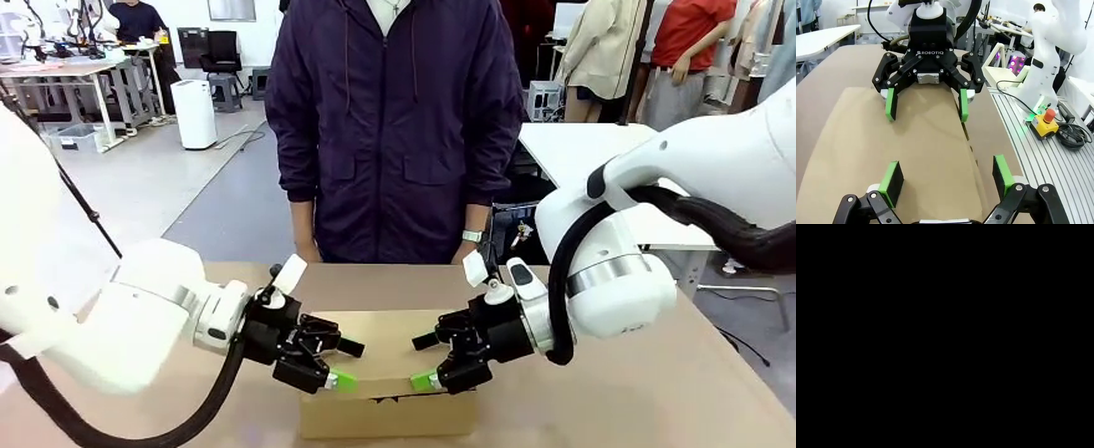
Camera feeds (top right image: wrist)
[request] which is nearer, the cardboard lid located at x=922, y=154 or pixel x=830, y=86
[reply] the cardboard lid located at x=922, y=154
[request] the depth at pixel x=1049, y=188?
[reply] around 9.2 centimeters
[request] In this picture, how far from the camera is pixel x=1072, y=28?
[reply] around 35.3 centimeters
[request] Is pixel x=924, y=34 nearer the camera than pixel x=908, y=157 is?
[reply] nope
